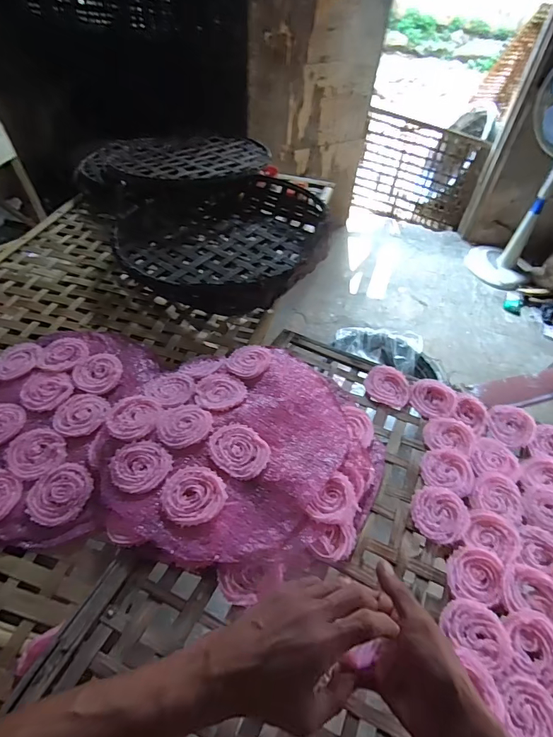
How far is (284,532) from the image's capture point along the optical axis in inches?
19.46

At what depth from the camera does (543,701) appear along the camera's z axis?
0.418 m

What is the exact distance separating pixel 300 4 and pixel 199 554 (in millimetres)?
1890

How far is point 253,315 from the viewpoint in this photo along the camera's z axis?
780mm

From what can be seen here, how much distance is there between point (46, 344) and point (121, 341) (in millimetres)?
122

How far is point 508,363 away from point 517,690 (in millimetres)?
1645

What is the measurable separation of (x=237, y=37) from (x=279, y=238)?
1.720 metres

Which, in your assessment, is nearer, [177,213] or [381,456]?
[381,456]

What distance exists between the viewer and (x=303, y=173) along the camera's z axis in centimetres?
204.0

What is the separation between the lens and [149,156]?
1.036 m

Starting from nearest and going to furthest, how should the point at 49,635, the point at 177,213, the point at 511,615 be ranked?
the point at 49,635 → the point at 511,615 → the point at 177,213

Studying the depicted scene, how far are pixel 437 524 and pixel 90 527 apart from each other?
1.459 feet

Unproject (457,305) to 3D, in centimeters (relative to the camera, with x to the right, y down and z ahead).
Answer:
(92.4, -32.2, 208.1)

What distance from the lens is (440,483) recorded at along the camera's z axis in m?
0.571

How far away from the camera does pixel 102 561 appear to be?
0.503 m

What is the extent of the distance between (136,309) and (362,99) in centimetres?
170.6

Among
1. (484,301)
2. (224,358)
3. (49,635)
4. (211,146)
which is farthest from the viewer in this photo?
(484,301)

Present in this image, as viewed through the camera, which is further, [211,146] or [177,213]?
[211,146]

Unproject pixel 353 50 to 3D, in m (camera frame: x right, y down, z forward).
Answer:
(0.319, -1.320, 1.698)

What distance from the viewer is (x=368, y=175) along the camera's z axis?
2.372 m

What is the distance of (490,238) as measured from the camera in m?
2.249

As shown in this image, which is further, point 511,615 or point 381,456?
point 381,456

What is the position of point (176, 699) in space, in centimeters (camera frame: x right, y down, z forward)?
(-7.5, 24.8, 30.7)
